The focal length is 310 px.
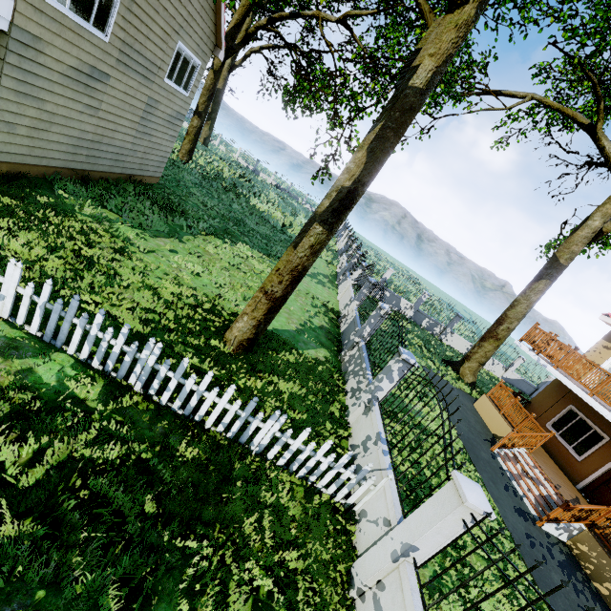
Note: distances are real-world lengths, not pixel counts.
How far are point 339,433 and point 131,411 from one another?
431cm

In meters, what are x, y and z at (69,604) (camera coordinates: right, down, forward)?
(-2.29, 2.90, 2.96)

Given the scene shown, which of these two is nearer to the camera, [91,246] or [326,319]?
[91,246]

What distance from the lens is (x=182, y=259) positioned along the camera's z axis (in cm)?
971

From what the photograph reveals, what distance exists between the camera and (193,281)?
898cm

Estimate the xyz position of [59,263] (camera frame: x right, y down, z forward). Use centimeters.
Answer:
(-497, -86, 618)

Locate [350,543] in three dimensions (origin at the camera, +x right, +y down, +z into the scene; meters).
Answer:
(0.76, 3.97, 5.09)

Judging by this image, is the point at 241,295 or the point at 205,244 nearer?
the point at 241,295

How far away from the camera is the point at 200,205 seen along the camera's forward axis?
1592 cm

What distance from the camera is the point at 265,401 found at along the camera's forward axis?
638 centimetres

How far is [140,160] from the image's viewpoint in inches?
499

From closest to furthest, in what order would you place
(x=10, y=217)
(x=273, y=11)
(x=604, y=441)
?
(x=10, y=217) < (x=604, y=441) < (x=273, y=11)

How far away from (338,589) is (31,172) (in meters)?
12.0

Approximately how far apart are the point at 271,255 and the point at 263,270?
10.0ft

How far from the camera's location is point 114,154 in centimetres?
1106

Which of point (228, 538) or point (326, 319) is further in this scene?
point (326, 319)

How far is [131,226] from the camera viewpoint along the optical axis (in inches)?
374

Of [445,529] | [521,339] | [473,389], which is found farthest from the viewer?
[473,389]

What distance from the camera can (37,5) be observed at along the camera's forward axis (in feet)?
21.3

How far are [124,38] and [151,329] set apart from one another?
8.83 m

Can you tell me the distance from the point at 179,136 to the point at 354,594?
39.6 metres

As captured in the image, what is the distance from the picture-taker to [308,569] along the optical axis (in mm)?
4234

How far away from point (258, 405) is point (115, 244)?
5.81 metres
